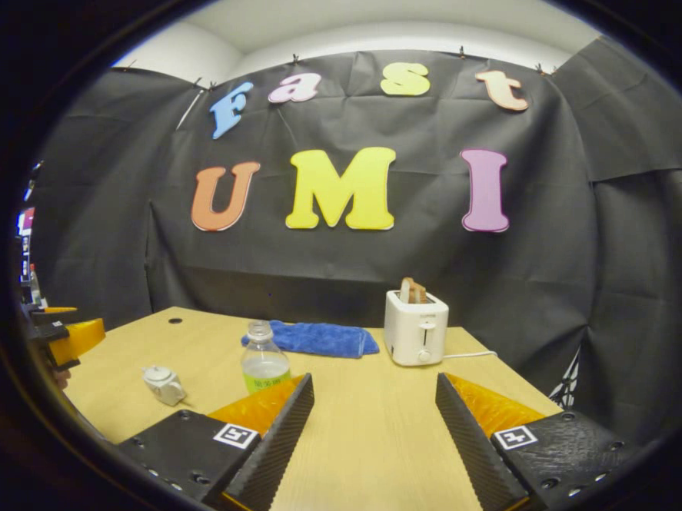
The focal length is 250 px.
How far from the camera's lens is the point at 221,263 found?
0.879m

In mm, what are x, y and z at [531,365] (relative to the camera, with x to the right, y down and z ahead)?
(631, 423, 565)

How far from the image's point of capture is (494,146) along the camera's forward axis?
0.620 metres

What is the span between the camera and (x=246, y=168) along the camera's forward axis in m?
0.890

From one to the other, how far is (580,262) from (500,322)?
0.369m

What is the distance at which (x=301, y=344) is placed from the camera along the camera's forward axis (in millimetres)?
596

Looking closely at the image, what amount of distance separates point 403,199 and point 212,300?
83.9cm

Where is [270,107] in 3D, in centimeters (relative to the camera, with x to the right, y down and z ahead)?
(-34.9, -74.8, 88.5)

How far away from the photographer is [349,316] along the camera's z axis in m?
0.782

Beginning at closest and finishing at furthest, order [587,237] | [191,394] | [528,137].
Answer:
1. [191,394]
2. [587,237]
3. [528,137]

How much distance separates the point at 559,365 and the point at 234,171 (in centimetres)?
150.9

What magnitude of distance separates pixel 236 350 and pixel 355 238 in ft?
1.672

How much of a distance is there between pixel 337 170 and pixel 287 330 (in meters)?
0.592

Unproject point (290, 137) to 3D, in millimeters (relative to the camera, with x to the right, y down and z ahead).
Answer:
(-214, -520, 846)

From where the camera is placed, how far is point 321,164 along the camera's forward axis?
803 mm

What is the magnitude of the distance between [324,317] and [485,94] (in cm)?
113.5

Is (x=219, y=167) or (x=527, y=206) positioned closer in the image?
(x=527, y=206)

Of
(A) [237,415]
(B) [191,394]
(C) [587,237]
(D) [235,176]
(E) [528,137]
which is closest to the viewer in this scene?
(A) [237,415]

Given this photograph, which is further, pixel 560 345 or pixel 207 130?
pixel 207 130

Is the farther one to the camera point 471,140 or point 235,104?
point 235,104

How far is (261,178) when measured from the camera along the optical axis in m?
0.870

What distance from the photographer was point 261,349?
269 millimetres

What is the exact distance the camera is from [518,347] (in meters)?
0.596
